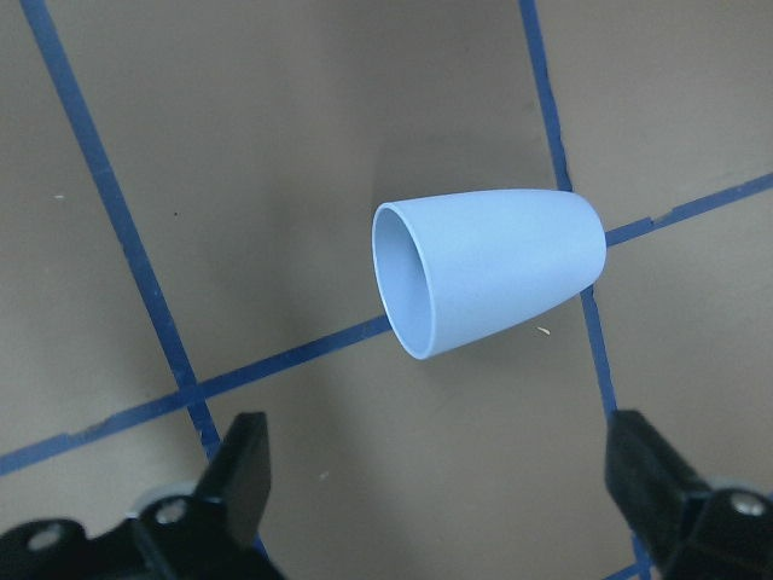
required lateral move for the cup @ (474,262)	right
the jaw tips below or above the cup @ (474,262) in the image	below
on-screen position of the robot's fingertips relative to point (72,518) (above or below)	above
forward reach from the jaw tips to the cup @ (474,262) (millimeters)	100
